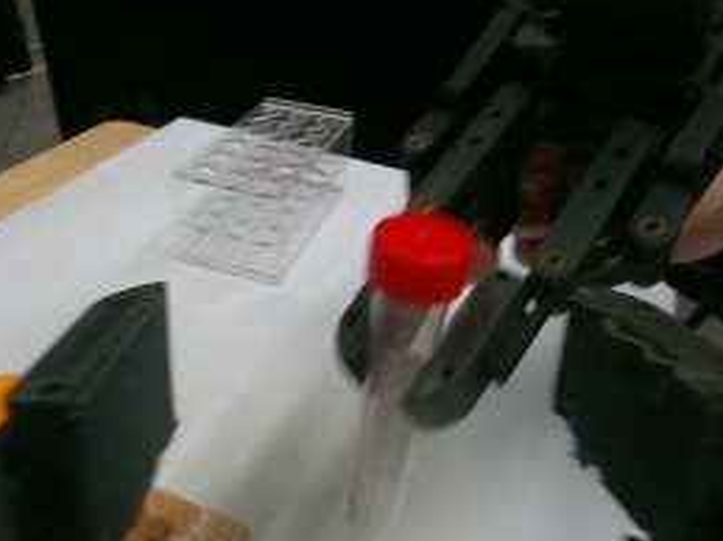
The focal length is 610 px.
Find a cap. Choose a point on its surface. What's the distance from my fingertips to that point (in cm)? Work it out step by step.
Where the fingertips would meet: at (361, 345), depth ≈ 11.4 cm
Cap: at (422, 244), depth ≈ 12.6 cm
Forward = object depth - fingertip depth = 12.6 - 11.4 = 1.2 cm
Right of the fingertips ≈ 1.4 cm
Down from the fingertips ≈ -2.0 cm
Total distance = √(forward² + right² + down²) = √(1.2² + 1.4² + (-2.0)²) = 2.7 cm
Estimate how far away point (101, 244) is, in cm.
46.6
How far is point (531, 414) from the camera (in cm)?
34.9
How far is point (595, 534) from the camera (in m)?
0.29
